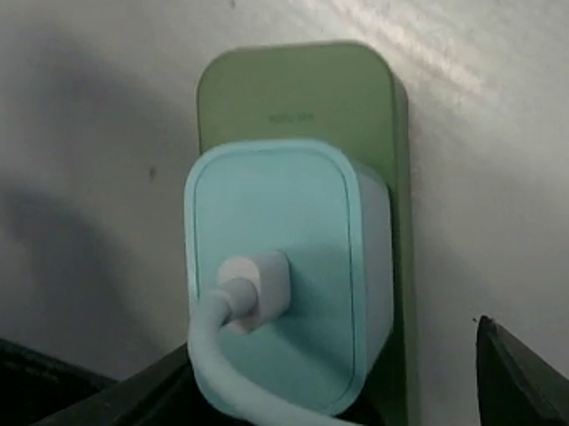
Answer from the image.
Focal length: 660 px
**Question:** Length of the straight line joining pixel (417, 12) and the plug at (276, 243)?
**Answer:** approx. 96 mm

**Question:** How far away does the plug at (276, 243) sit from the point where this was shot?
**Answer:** approx. 100 mm

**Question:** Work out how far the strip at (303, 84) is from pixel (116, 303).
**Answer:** approx. 88 mm

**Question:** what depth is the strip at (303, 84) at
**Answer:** approx. 148 mm

